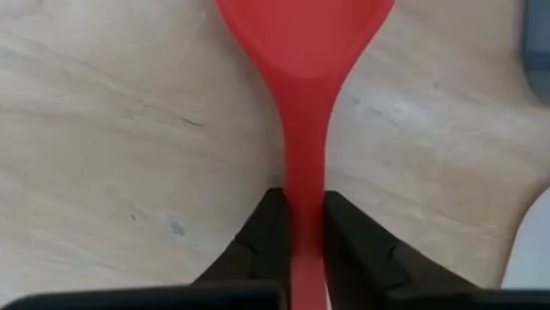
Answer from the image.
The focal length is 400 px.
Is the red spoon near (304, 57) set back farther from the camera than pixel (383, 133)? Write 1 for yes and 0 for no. 0
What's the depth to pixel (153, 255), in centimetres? Depth: 11.2 centimetres.
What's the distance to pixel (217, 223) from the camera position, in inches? 4.4 inches or so.
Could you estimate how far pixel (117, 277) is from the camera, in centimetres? About 11.2 centimetres from the camera.
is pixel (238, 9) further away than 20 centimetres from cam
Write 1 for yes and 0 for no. 0
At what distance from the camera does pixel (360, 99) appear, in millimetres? 109 millimetres, roughly.
